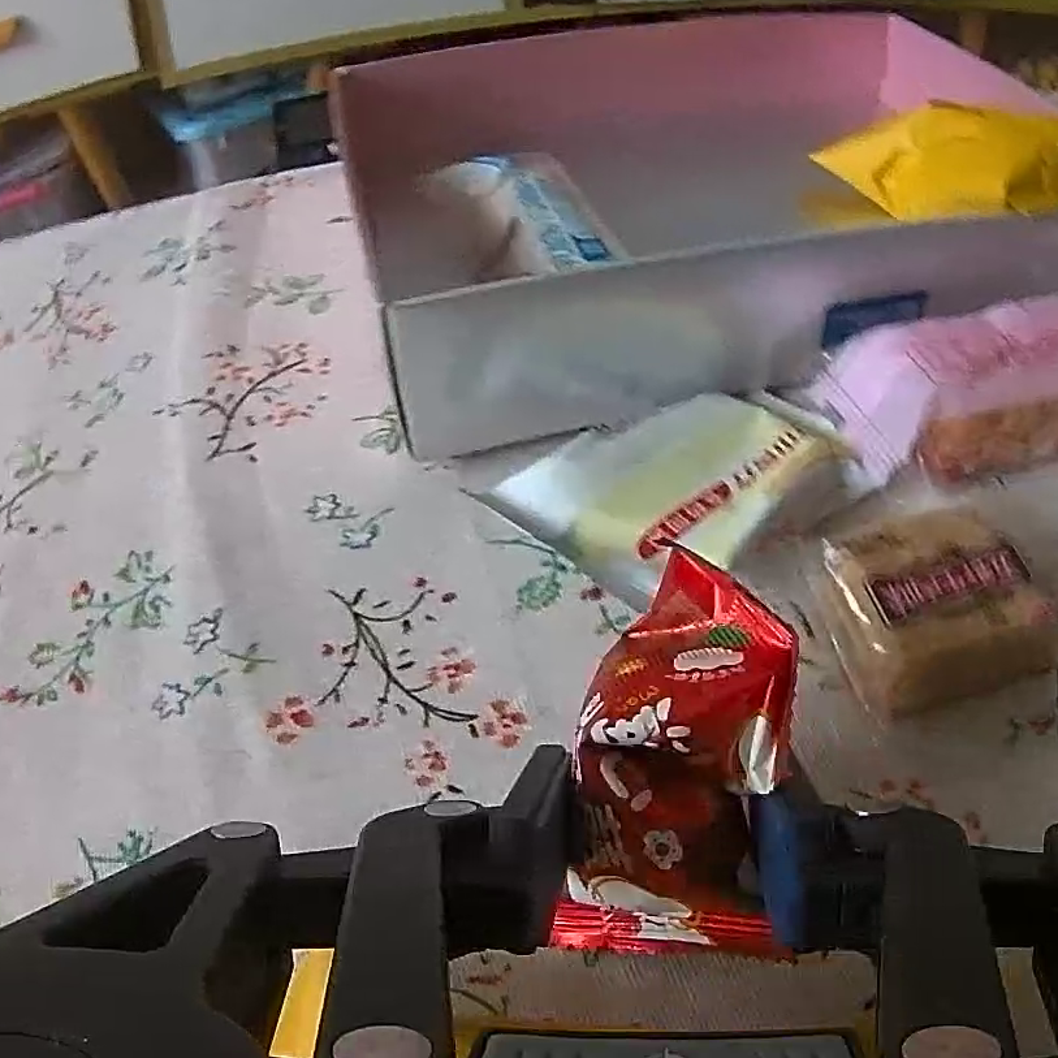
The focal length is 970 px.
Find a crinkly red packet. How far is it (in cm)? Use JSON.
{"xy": [685, 717], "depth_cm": 13.0}
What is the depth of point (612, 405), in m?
0.239
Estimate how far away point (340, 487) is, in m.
0.233
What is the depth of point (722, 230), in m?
0.317
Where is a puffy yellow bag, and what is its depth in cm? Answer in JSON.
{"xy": [938, 159], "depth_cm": 28.0}
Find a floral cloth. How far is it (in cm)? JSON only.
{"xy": [78, 558], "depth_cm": 21.3}
